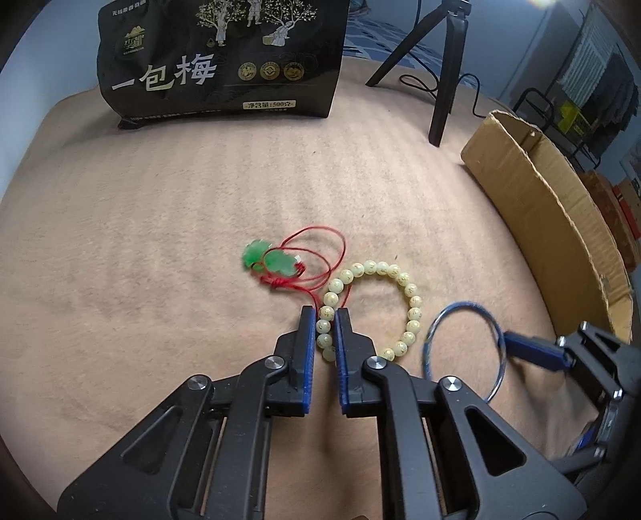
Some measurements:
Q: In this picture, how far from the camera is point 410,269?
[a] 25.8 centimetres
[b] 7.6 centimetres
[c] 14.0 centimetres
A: [c]
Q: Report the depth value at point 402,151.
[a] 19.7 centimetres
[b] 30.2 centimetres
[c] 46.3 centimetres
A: [a]
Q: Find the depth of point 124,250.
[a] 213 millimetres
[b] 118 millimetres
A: [b]
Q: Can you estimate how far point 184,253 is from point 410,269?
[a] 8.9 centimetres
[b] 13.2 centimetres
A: [b]
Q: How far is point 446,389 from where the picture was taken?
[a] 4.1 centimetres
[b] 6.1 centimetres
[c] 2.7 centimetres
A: [b]
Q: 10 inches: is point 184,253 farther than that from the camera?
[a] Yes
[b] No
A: [b]
